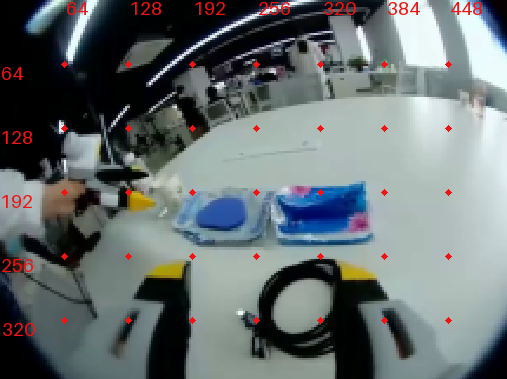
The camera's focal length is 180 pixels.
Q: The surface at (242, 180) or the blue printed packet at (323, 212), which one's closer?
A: blue printed packet at (323, 212)
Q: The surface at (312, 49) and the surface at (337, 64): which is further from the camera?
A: surface at (337, 64)
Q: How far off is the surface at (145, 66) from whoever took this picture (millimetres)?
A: 3077
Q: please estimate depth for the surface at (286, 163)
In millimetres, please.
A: 403
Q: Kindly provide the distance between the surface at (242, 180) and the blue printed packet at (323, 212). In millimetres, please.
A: 224
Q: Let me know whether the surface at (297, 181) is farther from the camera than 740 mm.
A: no
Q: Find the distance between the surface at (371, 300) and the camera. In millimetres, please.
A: 58
